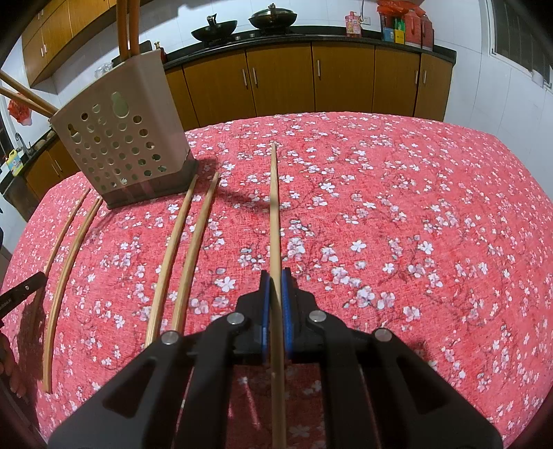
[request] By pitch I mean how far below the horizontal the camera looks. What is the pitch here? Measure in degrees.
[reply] 50
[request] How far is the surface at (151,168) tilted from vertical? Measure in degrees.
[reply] 1
